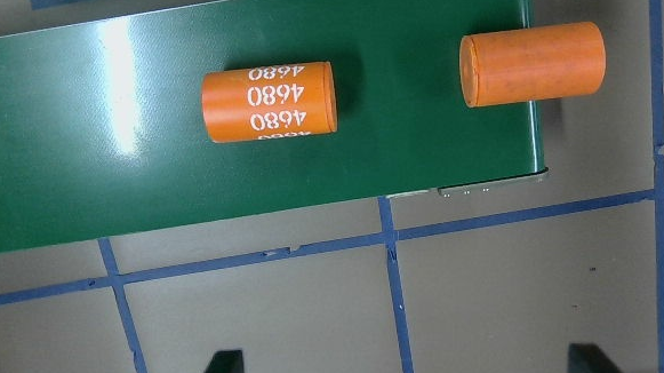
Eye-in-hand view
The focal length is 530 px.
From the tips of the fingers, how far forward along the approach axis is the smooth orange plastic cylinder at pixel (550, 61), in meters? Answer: Roughly 0.179 meters.
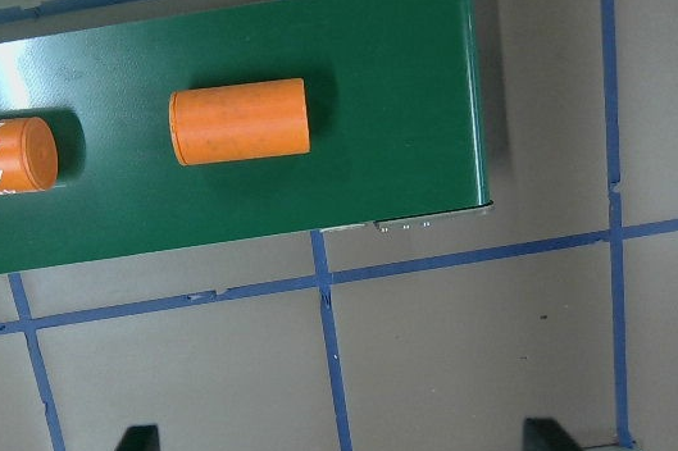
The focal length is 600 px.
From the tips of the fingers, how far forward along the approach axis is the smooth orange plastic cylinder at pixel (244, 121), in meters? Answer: Roughly 0.205 meters.
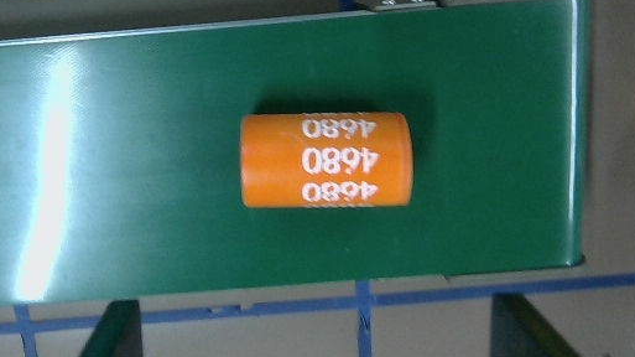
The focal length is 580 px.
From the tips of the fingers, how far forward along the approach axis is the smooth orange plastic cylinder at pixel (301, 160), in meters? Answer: Roughly 0.117 meters.
